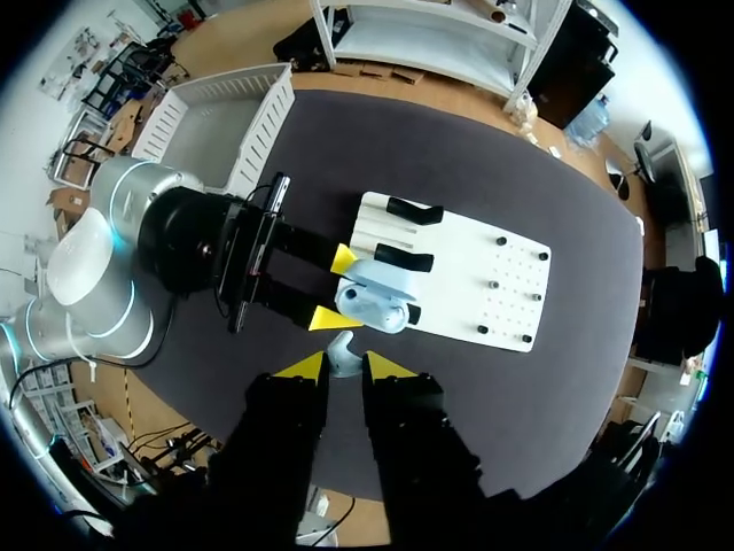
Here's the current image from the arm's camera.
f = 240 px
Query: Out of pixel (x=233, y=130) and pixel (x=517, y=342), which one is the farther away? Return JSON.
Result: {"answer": "pixel (x=233, y=130)"}
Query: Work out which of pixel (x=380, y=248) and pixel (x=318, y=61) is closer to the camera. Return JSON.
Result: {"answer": "pixel (x=380, y=248)"}
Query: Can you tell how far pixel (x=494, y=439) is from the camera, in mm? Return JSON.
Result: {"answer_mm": 268}
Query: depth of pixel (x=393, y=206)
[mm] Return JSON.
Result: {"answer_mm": 284}
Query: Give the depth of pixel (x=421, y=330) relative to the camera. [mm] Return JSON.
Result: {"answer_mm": 294}
